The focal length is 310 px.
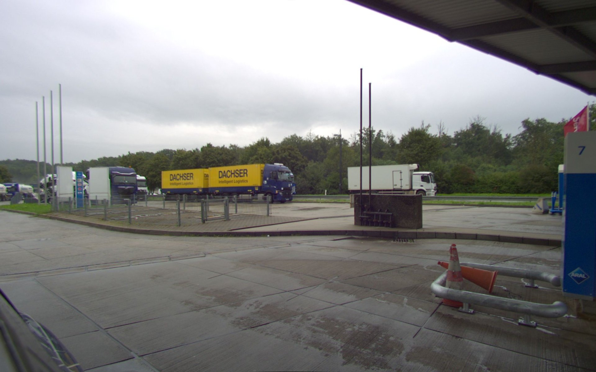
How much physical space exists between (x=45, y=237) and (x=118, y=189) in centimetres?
2047

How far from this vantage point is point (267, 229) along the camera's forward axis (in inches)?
389

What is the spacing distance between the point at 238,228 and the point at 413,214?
558 centimetres

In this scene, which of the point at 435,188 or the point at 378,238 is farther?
the point at 435,188

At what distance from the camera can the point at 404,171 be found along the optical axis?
35.6 metres

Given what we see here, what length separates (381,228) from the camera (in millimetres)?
9702

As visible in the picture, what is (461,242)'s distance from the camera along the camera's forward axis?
801 cm

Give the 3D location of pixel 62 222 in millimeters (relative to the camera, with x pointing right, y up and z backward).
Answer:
(-11600, -1842, -15563)

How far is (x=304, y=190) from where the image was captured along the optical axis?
5053cm

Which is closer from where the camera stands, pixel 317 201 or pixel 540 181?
pixel 317 201

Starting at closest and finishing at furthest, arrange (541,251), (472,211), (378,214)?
(541,251), (378,214), (472,211)

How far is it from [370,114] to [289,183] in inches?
854

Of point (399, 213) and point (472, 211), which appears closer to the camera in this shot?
point (399, 213)

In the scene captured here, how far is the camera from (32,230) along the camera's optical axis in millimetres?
12512

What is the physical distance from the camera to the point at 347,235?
9.47 meters

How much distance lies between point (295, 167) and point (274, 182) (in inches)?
925

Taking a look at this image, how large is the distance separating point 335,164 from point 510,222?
35373 millimetres

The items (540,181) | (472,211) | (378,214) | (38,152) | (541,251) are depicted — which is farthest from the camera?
(540,181)

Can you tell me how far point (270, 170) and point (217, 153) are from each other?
33.7 metres

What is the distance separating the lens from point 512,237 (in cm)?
800

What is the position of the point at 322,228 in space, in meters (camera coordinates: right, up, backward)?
(0.93, -1.40, -10.14)

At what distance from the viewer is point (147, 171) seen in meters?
68.1

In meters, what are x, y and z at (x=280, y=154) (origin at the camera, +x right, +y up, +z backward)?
(-2.29, 5.20, -53.67)
